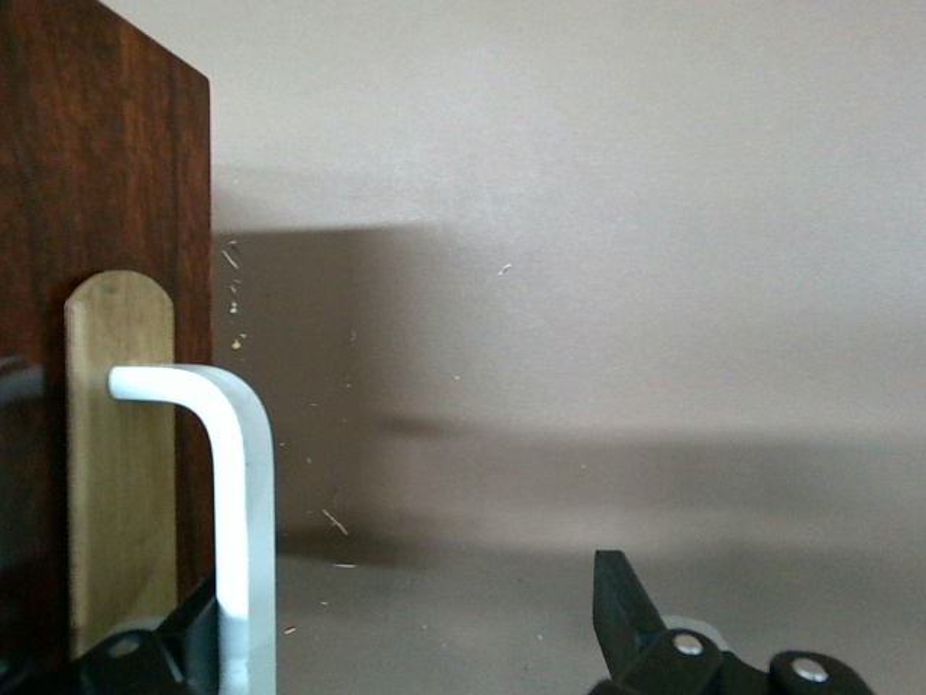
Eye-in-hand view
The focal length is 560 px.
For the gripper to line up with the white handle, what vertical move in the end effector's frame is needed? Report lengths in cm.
5.7 centimetres up

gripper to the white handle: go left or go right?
left

